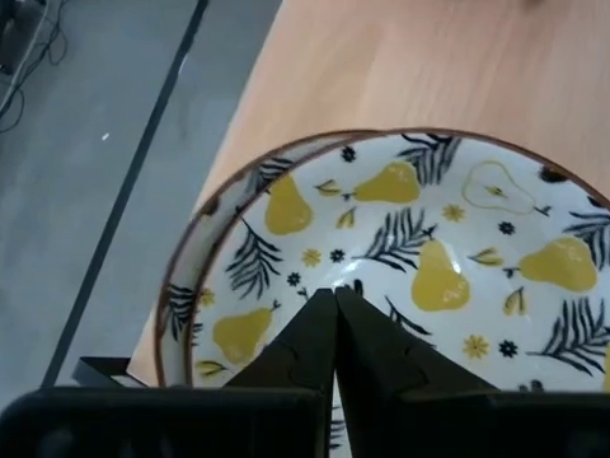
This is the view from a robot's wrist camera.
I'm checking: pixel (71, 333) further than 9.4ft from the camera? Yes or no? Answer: No
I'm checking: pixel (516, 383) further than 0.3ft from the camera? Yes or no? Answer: Yes
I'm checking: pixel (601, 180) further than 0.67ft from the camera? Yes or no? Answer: Yes
